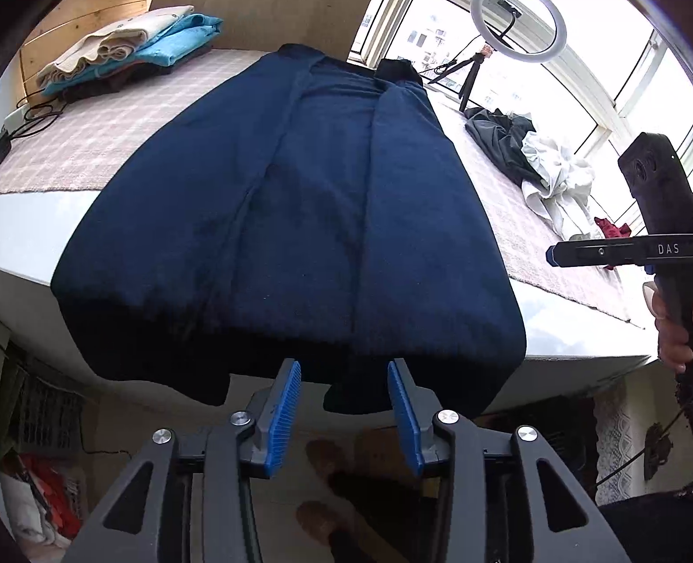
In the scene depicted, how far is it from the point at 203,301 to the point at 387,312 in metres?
0.086

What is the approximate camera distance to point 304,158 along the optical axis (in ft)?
0.591

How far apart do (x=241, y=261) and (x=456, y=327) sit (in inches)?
4.53

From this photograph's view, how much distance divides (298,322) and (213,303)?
3.9 cm

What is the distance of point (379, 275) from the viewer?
0.464 feet

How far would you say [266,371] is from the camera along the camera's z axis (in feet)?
0.405

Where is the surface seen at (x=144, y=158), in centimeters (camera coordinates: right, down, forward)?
(-13.7, -8.6, 13.3)

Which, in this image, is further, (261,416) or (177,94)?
(177,94)

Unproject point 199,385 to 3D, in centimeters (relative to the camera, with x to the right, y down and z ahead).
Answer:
(-7.8, 5.4, 12.0)

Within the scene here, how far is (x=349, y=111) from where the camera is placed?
261 millimetres

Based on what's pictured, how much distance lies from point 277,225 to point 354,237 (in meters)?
0.044

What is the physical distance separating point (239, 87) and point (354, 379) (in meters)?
0.302

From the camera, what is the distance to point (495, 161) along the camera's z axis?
367 millimetres

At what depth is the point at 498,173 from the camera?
35.5 centimetres

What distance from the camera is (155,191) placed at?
12.3 cm

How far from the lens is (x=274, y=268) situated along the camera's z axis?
127 millimetres

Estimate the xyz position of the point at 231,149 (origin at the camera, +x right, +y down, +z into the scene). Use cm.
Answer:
(-7.8, -9.2, 15.8)

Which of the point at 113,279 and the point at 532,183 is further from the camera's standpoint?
the point at 532,183

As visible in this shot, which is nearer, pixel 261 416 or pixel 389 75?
pixel 261 416

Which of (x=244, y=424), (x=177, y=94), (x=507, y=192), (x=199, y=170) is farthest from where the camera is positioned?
(x=507, y=192)

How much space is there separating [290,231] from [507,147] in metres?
0.413

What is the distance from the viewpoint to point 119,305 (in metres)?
0.091

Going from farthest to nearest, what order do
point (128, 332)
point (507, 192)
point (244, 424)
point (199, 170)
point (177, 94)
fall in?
point (507, 192) > point (177, 94) > point (199, 170) > point (128, 332) > point (244, 424)
